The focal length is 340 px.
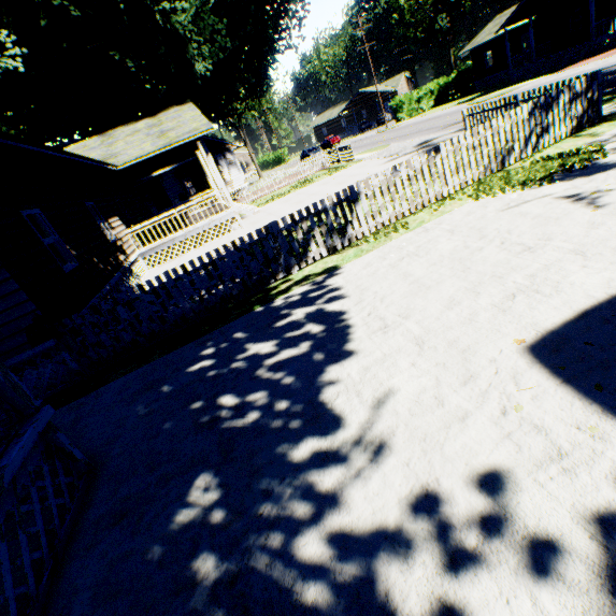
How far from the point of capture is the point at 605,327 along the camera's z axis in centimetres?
325

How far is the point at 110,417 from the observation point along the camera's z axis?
5.48 meters

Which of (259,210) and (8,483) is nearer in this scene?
(8,483)

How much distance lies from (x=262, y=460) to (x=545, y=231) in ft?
17.3

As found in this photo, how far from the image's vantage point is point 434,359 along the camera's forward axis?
3.77 m

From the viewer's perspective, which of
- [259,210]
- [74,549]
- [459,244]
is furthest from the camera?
[259,210]

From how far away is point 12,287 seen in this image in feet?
21.1

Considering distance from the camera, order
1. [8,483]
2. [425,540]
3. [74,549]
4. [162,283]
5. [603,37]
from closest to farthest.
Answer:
[425,540] → [8,483] → [74,549] → [162,283] → [603,37]

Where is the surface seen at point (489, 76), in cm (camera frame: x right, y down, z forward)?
(2127, -2705, 3951)

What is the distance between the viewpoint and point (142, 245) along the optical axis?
17.7 meters

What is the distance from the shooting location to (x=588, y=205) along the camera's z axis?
17.9ft

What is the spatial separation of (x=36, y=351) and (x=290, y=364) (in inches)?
214

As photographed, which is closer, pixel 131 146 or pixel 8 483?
pixel 8 483

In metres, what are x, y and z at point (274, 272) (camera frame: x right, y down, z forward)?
(-0.76, -0.82, 7.92)

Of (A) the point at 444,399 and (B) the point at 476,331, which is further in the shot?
(B) the point at 476,331

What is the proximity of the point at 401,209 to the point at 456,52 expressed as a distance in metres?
83.1

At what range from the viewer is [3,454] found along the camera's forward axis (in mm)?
3359

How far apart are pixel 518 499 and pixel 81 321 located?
773 cm

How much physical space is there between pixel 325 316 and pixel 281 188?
24.4m

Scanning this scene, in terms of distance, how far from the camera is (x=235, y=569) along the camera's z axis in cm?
265

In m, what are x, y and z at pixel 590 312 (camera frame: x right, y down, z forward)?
(2.90, 0.04, 3.48)

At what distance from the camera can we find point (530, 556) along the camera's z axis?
2.03m

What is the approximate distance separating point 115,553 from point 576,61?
125 ft
